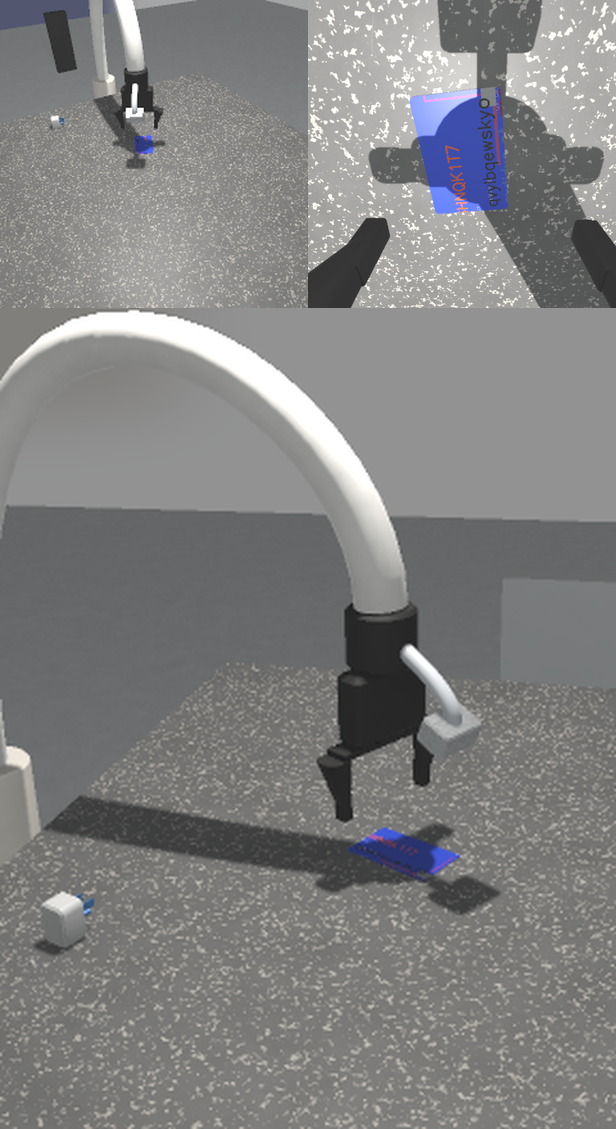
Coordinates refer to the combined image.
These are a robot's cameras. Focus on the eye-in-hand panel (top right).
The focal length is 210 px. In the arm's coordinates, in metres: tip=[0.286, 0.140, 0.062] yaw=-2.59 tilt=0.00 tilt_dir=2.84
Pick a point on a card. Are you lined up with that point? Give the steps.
Card: at (463, 148)
Where the gripper would land: (479, 175)
Gap right in the picture ≈ -0.010 m
Gap up in the picture ≈ 0.019 m
Picture right, in the arm's axes = (cos(yaw), sin(yaw)) = (cos(-2.59), sin(-2.59)) = (-0.852, -0.524)
Picture up, in the arm's axes = (-sin(yaw), cos(yaw)) = (0.524, -0.852)
Move = gap right × picture right + gap up × picture up = -0.010 × (-0.852, -0.524) + 0.019 × (0.524, -0.852) = (0.018, -0.011) m
New position = tip + move = (0.286, 0.140) + (0.018, -0.011) = (0.304, 0.129) m
Distance to move = √(0.018² + (-0.011)²) = 0.021 m
Lined up (within 0.02 m)? 0.021 ≥ 0.02, so no
